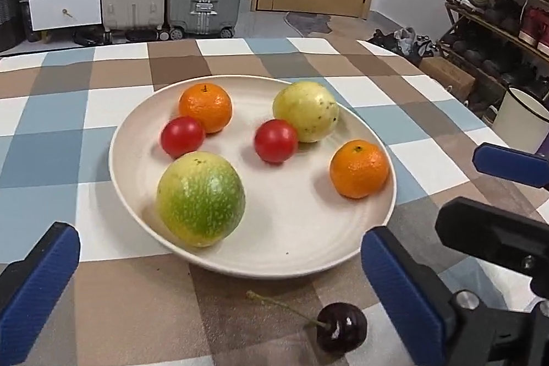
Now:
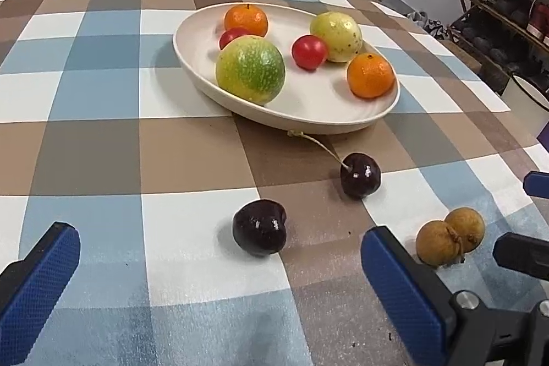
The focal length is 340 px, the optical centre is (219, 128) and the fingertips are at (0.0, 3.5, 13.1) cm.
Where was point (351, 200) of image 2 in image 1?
[328, 355]
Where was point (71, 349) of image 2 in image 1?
out of view
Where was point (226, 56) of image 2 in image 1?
[164, 191]
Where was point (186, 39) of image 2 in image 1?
[128, 146]
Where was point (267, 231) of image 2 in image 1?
out of view
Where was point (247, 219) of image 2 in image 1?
out of view
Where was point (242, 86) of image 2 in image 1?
[185, 231]
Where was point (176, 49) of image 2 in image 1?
[112, 171]
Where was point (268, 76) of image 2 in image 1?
[218, 216]
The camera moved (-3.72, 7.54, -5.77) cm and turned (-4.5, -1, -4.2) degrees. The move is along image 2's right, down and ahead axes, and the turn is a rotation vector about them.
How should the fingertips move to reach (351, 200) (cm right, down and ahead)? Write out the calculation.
In image 1: (328, 355)
Lens distortion: too large to triangulate
Depth ≈ 23.2 cm
Right of the camera ≈ 9.7 cm
Down from the camera ≈ 5.2 cm
Offset = (right, down, depth) - fingertips = (9.7, 5.2, 23.2) - (0.0, 3.5, 13.1) = (9.7, 1.7, 10.1) cm
Between the fingers? no
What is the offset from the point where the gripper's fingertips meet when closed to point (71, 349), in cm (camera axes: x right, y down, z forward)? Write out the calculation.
In image 1: out of view, so can't triangulate
Depth ≈ 13.0 cm
Right of the camera ≈ -7.3 cm
Down from the camera ≈ 10.9 cm
Offset = (right, down, depth) - fingertips = (-7.3, 10.9, 13.0) - (0.0, 3.5, 13.1) = (-7.3, 7.4, -0.1) cm
Between the fingers? no
